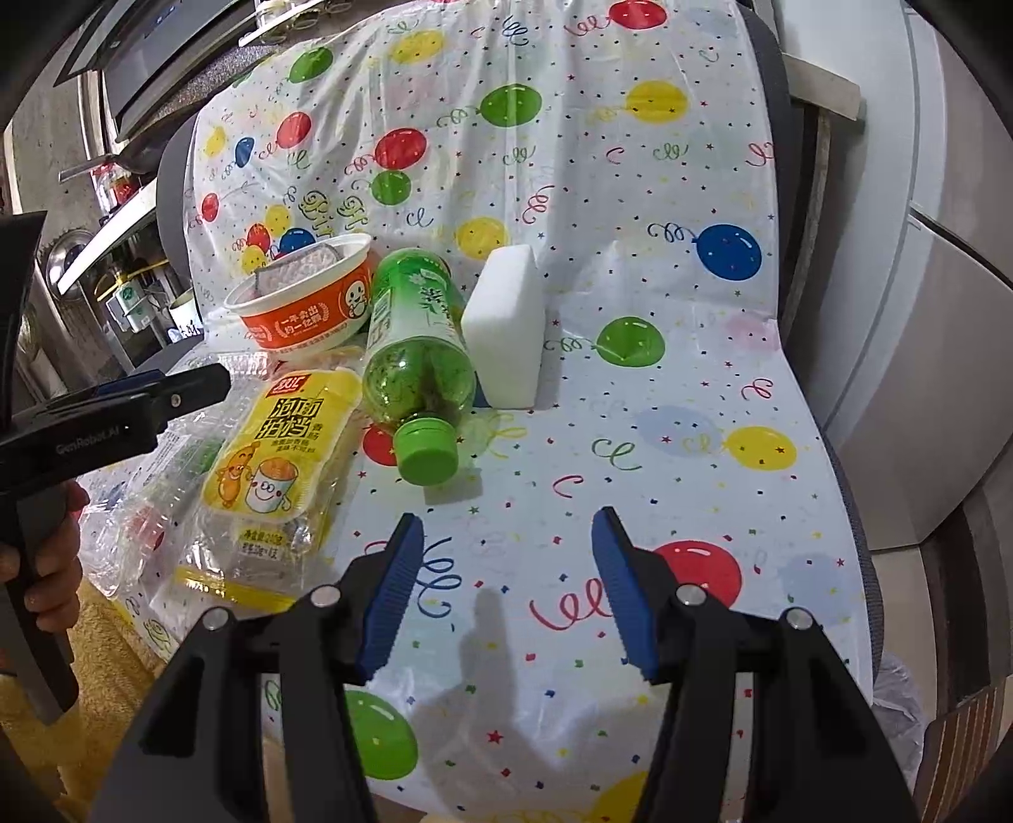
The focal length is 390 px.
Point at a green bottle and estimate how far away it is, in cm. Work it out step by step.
Position in the image: (420, 373)
Endpoints: (366, 362), (474, 372)
Span in the image = sqrt((474 - 366)^2 + (372 - 362)^2) = 108 px
Actual span ≈ 6.2 cm
Depth = focal length * actual span / span in the image = 390 * 6.2 / 108 = 22.4 cm
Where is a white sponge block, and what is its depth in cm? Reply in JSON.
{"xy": [504, 313], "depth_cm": 20.3}
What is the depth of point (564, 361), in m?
0.282
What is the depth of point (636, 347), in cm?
27.9
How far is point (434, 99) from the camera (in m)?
0.249
